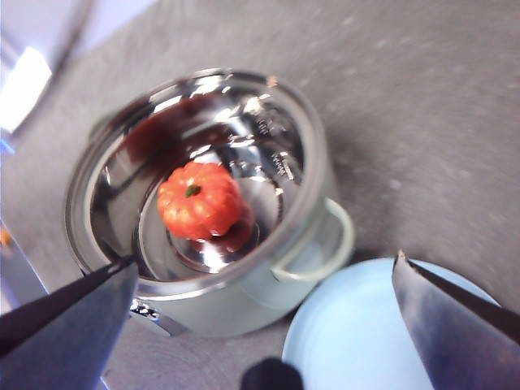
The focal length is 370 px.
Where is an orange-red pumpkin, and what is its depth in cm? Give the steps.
Pixel: (199, 199)
Edge pixels: (165, 224), (234, 180)
Span in the image = sqrt((234 - 165)^2 + (224 - 180)^2) = 82 px
True span: about 7.6 cm
Distance from the camera = focal length * true span / span in the image = 370 * 7.6 / 82 = 34.3 cm
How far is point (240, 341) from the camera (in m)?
0.365
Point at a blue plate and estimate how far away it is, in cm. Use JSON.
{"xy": [357, 333], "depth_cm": 33.8}
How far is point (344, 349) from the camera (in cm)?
33.4
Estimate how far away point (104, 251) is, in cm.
30.6
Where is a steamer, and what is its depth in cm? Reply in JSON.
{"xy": [244, 305], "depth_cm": 28.6}
